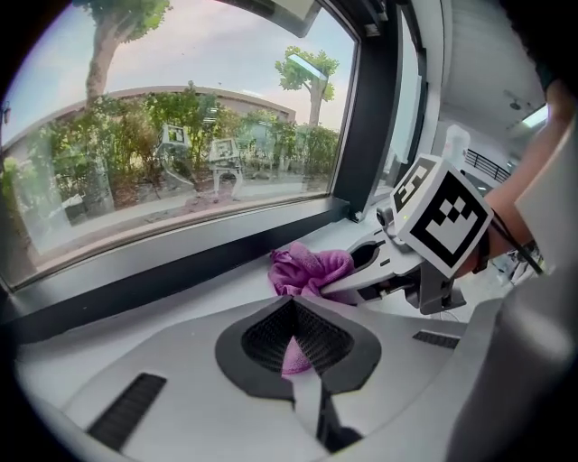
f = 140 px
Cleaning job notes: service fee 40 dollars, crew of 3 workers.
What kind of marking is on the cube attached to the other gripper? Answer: It has black and white square patterns, like printed tracking markers.
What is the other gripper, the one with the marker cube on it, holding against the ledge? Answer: A purple cloth
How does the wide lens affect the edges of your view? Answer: The corners of the picture are dark and the view looks curved, as with a fisheye lens.
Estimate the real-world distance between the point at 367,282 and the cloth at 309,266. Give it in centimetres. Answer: 7.1 cm
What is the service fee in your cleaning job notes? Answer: 40 dollars
